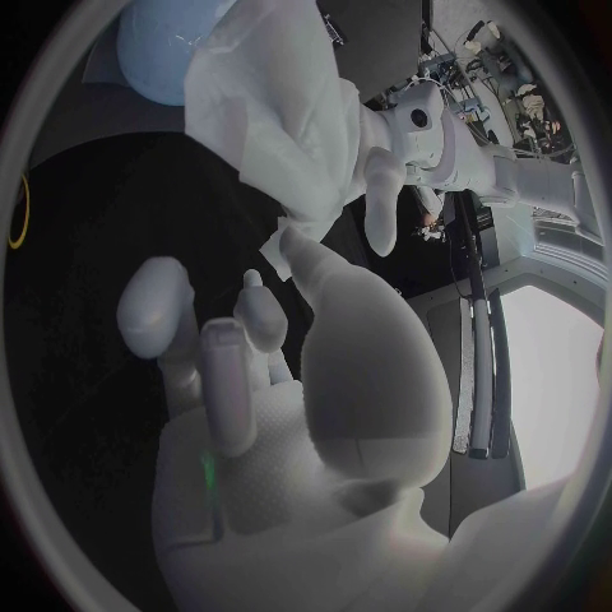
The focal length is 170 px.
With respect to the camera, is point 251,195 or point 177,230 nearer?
point 177,230

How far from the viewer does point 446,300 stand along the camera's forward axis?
2023mm

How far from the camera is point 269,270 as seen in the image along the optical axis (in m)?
0.80

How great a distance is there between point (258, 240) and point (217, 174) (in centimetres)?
31.8

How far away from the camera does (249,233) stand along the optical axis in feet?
2.43

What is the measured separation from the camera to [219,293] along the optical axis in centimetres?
57.4

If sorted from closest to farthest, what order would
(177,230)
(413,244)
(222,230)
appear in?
(177,230)
(222,230)
(413,244)

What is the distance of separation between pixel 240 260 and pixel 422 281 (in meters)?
2.86

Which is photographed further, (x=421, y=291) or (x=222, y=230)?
(x=421, y=291)

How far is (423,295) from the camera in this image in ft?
8.05

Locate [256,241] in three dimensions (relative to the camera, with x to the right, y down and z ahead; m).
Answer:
(-0.209, -0.241, 0.771)

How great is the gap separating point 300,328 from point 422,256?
2.45 meters

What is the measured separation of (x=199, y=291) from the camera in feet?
1.67

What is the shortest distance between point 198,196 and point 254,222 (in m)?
0.29

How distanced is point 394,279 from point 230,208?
8.994 feet

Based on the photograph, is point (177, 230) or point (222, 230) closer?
point (177, 230)

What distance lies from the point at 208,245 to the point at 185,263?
113 mm

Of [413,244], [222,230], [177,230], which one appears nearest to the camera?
[177,230]

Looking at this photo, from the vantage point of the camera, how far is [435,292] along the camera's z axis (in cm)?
230.6

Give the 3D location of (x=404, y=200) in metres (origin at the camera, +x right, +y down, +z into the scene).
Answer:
(1.532, -1.246, 2.098)

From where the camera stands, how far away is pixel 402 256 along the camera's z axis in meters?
2.45

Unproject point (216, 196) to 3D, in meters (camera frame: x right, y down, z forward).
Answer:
(-0.355, -0.363, 0.609)

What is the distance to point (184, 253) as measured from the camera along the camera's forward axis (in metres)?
0.48
